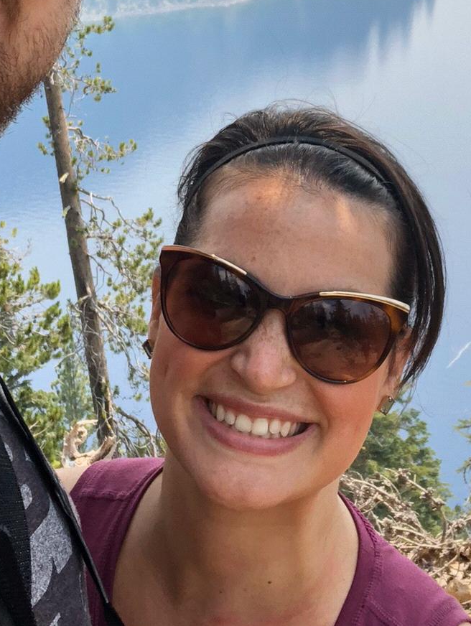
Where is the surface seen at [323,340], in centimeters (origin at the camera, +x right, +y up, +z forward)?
(14, -4, 175)

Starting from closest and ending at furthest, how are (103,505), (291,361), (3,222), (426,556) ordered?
(291,361) < (103,505) < (426,556) < (3,222)

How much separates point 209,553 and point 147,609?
0.18m

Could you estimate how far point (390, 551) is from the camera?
1.93 meters

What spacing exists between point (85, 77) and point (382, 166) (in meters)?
7.92

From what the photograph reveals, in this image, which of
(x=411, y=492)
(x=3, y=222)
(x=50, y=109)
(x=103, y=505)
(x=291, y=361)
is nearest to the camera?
(x=291, y=361)

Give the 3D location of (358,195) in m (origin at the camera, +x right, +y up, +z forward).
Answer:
(0.21, 0.20, 1.80)

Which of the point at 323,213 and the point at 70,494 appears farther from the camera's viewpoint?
the point at 70,494

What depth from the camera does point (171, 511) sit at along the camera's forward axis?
1896 mm

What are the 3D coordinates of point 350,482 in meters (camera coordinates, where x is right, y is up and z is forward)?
(0.67, -0.96, 6.37)

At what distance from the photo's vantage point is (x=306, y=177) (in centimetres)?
179

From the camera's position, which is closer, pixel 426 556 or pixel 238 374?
pixel 238 374

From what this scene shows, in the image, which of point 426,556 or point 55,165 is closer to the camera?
point 426,556

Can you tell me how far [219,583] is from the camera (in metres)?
1.84

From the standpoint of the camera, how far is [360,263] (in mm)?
1783

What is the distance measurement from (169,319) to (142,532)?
0.45 metres

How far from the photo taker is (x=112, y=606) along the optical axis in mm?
1716

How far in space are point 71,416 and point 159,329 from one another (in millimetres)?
32064

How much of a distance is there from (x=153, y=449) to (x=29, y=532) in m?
7.11

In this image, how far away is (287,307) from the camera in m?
1.73

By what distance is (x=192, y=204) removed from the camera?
6.49 ft

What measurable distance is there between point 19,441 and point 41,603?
0.21m

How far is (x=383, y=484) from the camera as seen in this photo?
626 cm
